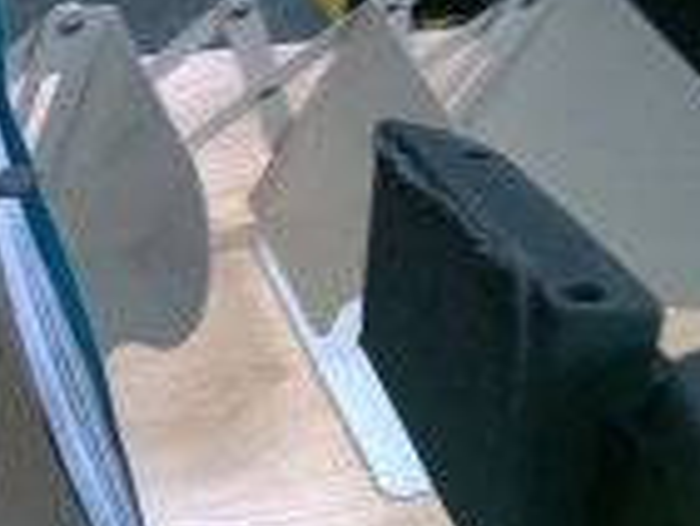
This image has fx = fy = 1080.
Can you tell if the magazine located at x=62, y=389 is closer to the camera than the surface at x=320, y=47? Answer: Yep
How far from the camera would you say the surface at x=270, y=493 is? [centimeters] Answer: 45.1cm
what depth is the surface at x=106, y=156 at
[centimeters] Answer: 36.3cm
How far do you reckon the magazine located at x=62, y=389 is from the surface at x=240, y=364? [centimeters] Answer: 35.5cm
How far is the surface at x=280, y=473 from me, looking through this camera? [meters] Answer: 0.458m
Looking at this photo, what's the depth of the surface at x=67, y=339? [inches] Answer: 5.0in
